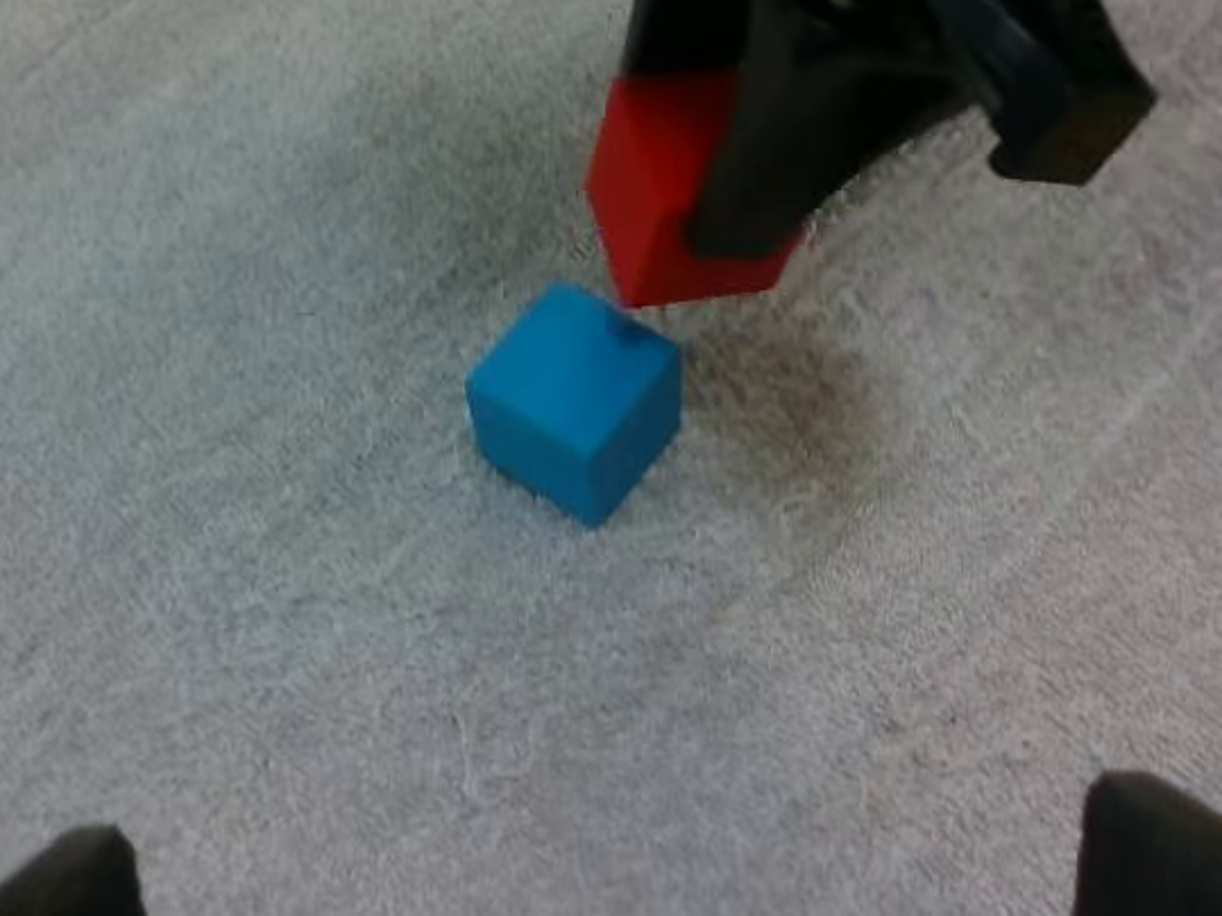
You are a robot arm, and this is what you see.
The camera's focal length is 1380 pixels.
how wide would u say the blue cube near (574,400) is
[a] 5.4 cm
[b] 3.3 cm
a
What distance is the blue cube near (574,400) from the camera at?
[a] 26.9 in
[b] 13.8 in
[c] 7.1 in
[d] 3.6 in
b
